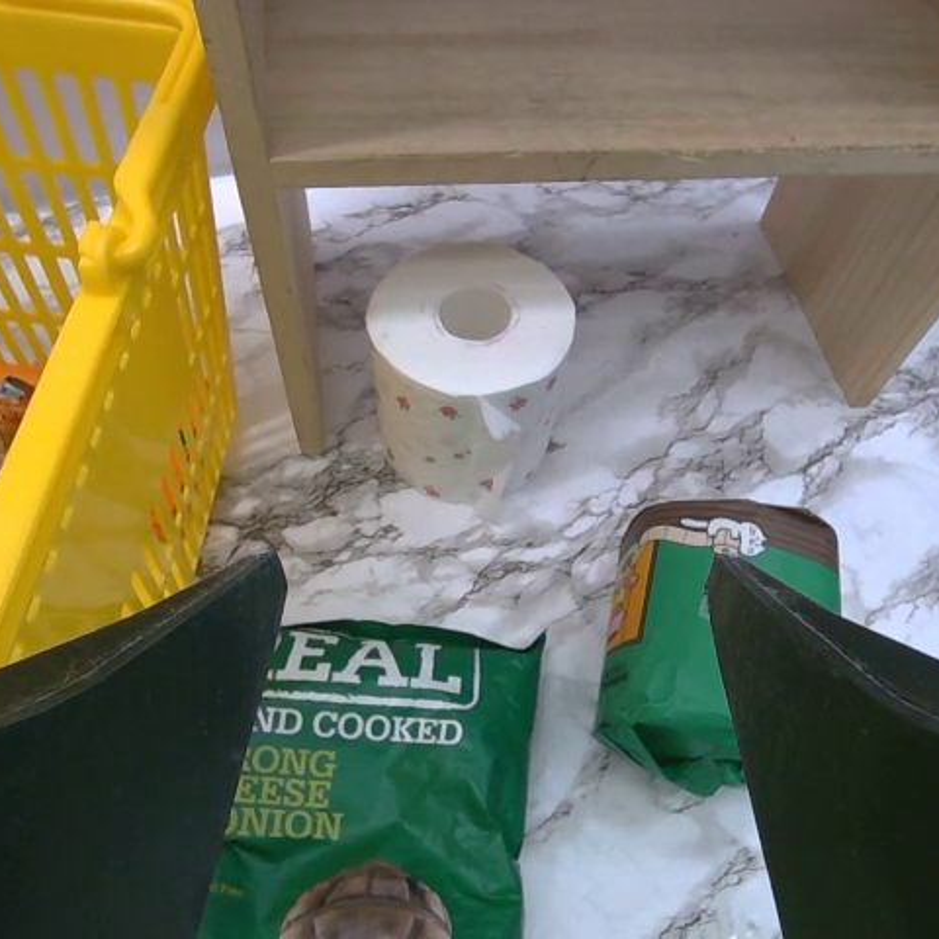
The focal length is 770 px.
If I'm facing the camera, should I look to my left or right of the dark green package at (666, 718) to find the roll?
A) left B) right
B
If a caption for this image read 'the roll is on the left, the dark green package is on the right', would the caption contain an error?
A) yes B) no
B
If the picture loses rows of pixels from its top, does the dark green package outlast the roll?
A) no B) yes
B
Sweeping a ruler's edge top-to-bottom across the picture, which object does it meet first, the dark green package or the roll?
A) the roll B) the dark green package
A
